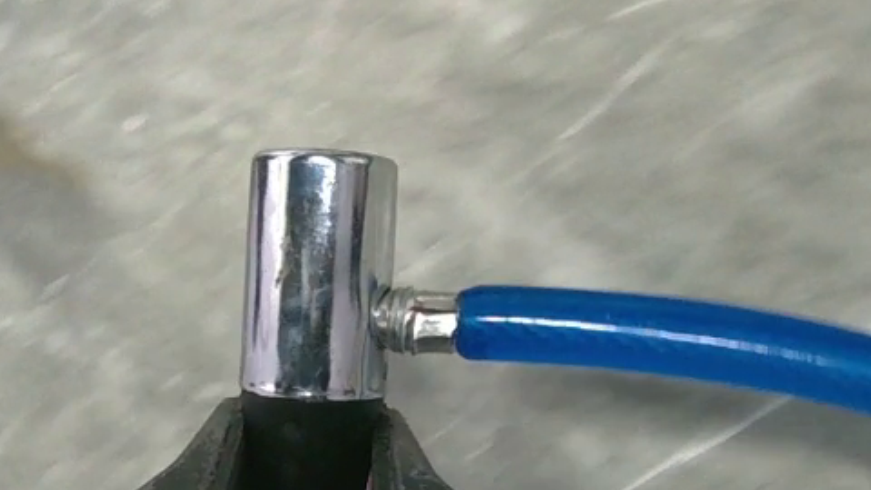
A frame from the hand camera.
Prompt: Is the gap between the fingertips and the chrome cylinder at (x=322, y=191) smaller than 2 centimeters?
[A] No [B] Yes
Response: A

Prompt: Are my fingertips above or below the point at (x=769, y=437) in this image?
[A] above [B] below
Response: A

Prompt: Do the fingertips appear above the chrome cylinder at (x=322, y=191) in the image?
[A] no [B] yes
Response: A

